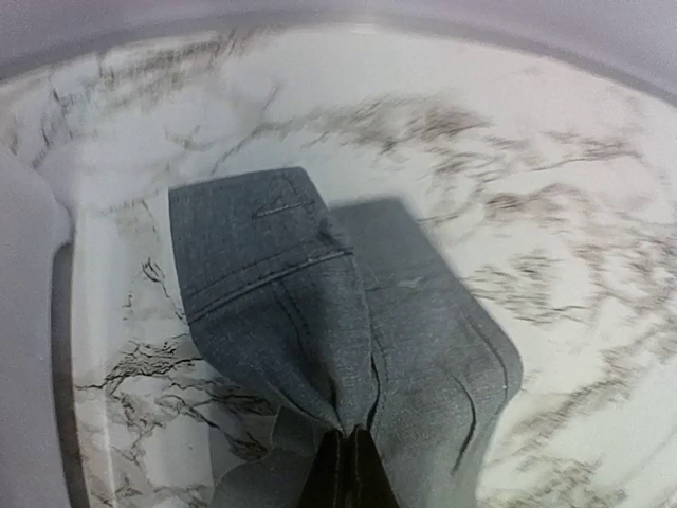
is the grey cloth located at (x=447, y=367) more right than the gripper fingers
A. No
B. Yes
B.
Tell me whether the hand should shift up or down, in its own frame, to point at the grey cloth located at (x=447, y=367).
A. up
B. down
B.
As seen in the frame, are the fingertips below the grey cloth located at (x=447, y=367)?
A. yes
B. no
A.
